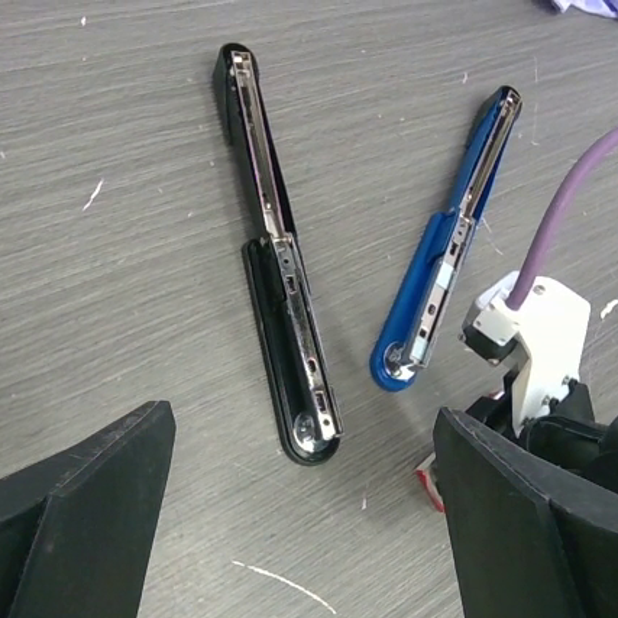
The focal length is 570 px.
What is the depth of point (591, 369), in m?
0.501
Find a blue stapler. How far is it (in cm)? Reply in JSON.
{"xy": [404, 346], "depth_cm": 40.3}
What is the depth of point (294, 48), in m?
0.439
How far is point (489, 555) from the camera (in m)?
0.104
